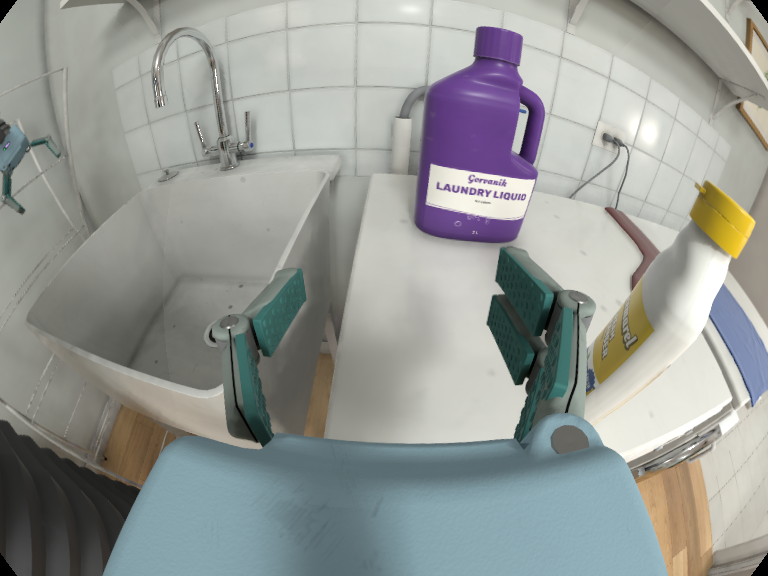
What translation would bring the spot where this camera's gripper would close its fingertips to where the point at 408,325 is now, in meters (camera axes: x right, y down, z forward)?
(0.017, 0.033, 0.142)

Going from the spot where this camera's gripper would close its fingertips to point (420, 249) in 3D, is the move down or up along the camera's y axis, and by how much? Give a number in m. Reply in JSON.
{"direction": "up", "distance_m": 0.053}

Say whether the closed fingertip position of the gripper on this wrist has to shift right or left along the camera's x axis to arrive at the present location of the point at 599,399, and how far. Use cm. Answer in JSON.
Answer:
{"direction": "right", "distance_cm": 13.9}

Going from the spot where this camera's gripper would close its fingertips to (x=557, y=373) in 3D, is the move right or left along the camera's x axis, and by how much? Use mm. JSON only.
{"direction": "right", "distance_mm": 31}

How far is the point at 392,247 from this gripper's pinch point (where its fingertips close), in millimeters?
239

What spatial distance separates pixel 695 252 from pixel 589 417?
0.136m

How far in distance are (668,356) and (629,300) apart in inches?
2.15

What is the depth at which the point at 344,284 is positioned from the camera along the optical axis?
926mm

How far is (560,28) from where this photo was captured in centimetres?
34.2

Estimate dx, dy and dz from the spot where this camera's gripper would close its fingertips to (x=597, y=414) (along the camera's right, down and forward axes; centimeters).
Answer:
(14.6, 8.8, 1.6)

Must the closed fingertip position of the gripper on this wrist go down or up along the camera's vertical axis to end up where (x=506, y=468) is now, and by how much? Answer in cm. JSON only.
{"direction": "down", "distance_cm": 2.3}

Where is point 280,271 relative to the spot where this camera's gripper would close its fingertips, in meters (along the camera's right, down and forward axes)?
(-0.058, -0.011, 0.001)

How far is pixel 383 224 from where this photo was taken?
403mm

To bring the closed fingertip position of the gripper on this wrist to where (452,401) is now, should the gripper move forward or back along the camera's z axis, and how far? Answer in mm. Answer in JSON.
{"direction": "forward", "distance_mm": 85}

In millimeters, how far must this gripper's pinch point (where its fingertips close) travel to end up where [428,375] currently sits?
130

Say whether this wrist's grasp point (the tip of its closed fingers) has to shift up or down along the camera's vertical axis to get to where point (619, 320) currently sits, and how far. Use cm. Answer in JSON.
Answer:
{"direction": "down", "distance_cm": 1.9}

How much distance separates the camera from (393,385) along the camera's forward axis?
0.226m

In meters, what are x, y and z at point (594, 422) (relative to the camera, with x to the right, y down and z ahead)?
(0.160, 0.102, 0.154)

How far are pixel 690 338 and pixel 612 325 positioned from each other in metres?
0.070

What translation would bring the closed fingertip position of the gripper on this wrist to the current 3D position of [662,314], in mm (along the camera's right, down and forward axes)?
(138, 11, -36)
